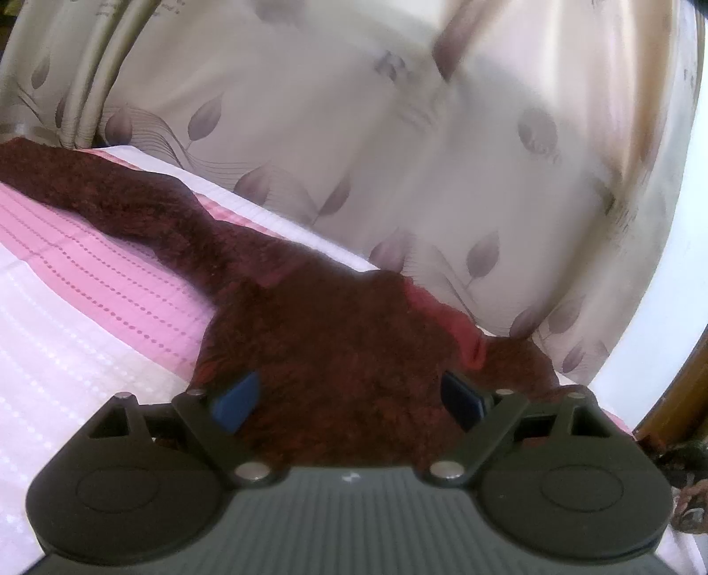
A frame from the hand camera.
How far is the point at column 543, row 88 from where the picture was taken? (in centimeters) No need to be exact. 41 centimeters
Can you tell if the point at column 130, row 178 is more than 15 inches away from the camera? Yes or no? no
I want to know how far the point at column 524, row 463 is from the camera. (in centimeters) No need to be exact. 6 centimeters
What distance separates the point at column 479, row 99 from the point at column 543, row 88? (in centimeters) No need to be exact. 13 centimeters
